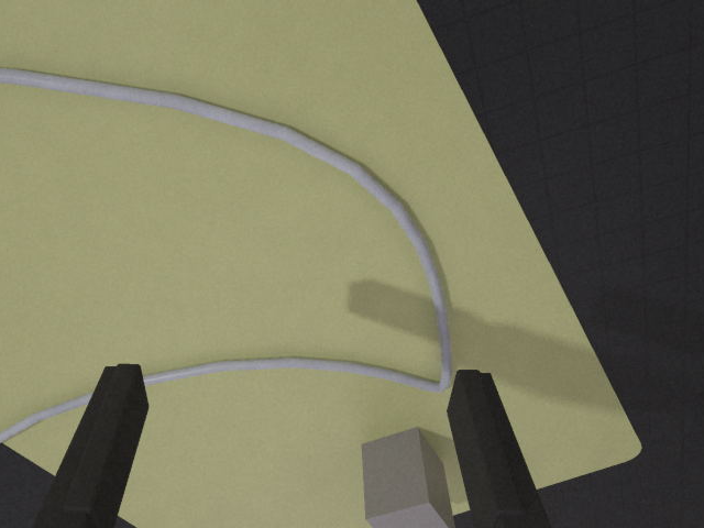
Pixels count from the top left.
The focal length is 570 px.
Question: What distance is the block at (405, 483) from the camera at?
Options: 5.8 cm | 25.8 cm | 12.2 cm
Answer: 25.8 cm

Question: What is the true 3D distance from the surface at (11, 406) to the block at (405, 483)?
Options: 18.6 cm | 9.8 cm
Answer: 18.6 cm

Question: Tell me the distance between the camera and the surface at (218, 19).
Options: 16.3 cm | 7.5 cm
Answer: 16.3 cm

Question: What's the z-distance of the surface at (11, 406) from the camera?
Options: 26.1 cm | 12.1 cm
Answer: 26.1 cm

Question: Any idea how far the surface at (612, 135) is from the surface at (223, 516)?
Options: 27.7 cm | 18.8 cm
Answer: 27.7 cm

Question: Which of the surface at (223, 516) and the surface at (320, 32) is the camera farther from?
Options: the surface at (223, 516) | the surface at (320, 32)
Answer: the surface at (223, 516)

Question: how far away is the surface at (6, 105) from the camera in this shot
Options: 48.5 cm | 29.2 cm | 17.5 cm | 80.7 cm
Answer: 17.5 cm

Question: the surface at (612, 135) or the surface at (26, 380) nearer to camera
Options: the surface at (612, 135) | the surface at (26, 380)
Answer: the surface at (612, 135)

